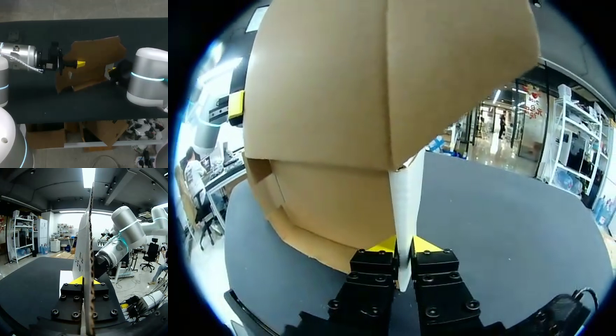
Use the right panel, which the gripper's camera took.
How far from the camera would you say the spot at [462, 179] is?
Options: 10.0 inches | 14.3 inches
14.3 inches
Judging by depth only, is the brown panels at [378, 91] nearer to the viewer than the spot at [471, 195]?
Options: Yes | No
Yes
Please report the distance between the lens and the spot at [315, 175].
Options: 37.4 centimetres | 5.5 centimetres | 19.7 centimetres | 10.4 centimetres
10.4 centimetres
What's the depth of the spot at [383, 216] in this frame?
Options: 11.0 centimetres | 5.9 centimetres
11.0 centimetres
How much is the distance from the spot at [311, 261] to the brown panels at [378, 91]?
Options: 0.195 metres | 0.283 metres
0.195 metres
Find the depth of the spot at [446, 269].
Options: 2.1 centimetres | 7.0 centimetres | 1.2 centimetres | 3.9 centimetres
7.0 centimetres
